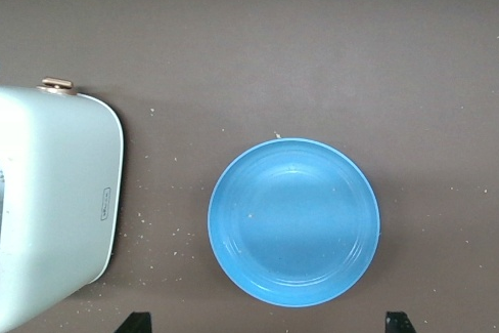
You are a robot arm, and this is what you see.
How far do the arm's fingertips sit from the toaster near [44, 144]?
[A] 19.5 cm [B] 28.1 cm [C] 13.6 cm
B
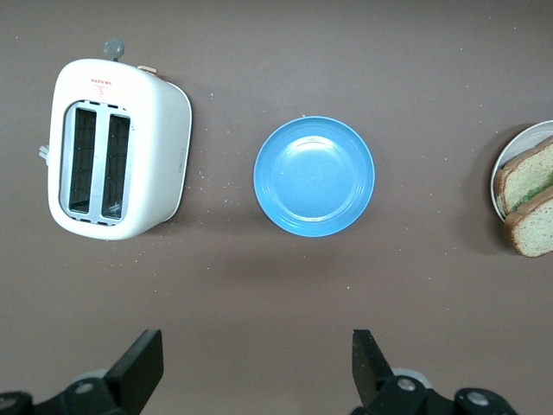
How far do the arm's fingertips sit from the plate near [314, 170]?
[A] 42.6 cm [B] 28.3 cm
A
